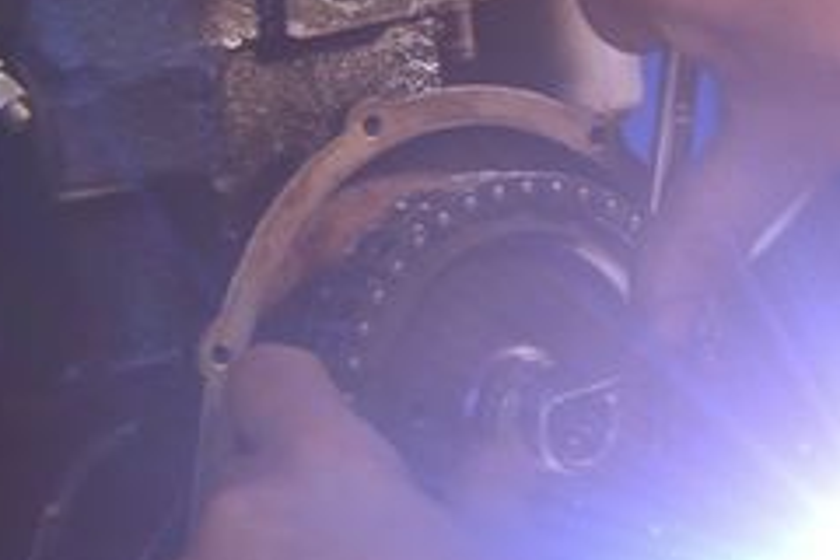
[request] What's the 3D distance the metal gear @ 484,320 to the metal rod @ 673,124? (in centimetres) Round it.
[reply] Straight line: 13 centimeters.
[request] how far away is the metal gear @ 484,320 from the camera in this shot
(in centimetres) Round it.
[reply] Depth: 104 centimeters.
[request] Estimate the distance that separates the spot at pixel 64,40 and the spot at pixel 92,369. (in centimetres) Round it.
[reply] I'd say 10 centimeters.
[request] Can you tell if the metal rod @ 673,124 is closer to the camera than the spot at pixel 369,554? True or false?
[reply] false
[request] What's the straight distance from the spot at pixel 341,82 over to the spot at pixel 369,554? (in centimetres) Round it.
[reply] roughly 19 centimeters
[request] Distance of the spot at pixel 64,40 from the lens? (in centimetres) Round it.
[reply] Close to 102 centimeters.
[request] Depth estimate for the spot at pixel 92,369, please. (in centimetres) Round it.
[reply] Its depth is about 105 centimeters.
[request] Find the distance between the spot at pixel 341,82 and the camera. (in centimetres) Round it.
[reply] Depth: 106 centimeters.
